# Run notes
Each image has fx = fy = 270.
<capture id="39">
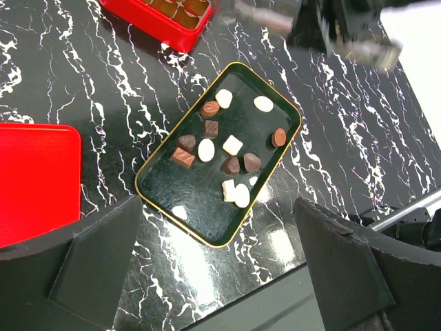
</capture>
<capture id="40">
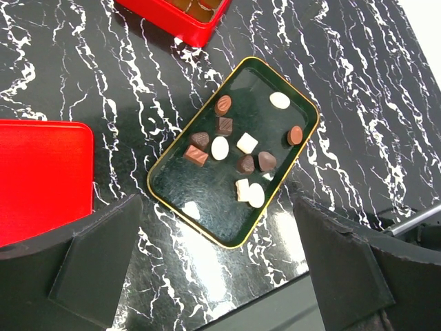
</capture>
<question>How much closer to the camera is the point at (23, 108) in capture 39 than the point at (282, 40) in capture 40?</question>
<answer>15.5 centimetres</answer>
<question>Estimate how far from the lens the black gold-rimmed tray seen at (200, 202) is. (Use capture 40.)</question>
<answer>around 42.9 centimetres</answer>
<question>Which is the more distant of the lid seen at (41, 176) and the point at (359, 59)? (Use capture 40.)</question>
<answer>the point at (359, 59)</answer>
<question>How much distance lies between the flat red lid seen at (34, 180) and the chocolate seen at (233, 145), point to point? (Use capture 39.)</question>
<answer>around 30.5 centimetres</answer>
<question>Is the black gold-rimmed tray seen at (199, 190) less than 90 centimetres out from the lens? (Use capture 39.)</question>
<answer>yep</answer>
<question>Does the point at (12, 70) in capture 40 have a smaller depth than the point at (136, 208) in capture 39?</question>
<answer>nope</answer>
